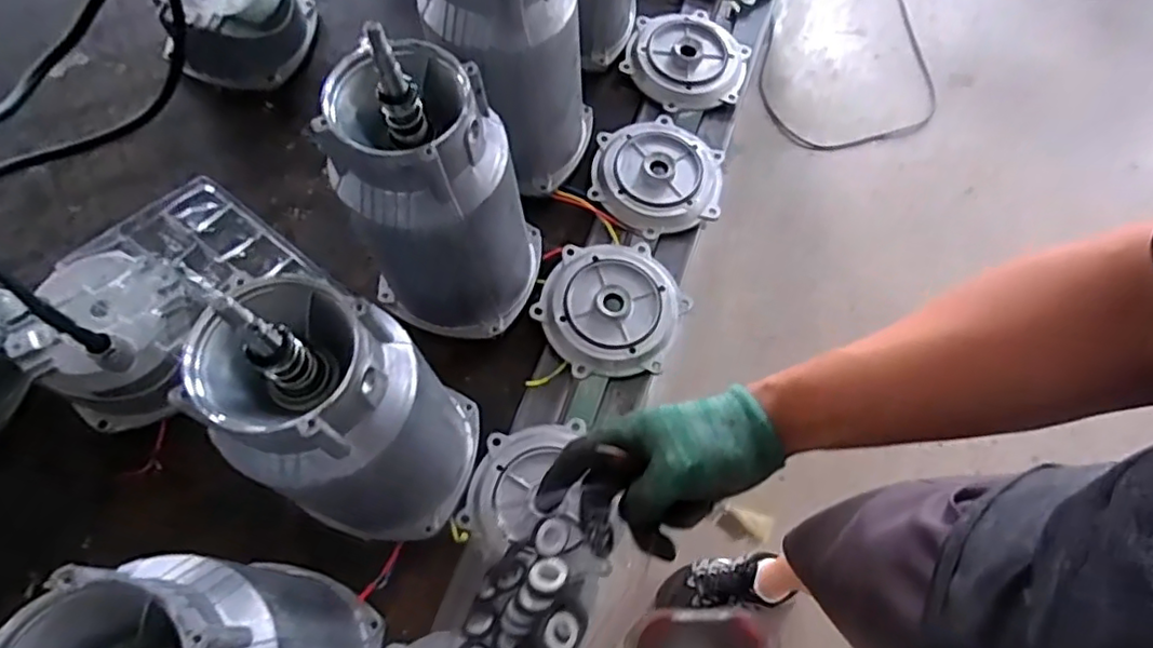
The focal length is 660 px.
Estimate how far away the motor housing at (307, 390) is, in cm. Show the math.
Endpoints: (188, 274), (479, 448)
True span ≈ 22.2 cm
Span in the image = √((479 - 188)² + (448 - 274)²) = 339 px
Distance = focal length × true span / span in the image = 660 × 22.2 / 339 = 43.2 cm
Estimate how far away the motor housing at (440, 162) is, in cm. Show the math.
Endpoints: (366, 26), (499, 335)
True span ≈ 25.3 cm
Span in the image = √((499 - 366)² + (335 - 26)²) = 336 px
Distance = focal length × true span / span in the image = 660 × 25.3 / 336 = 49.7 cm
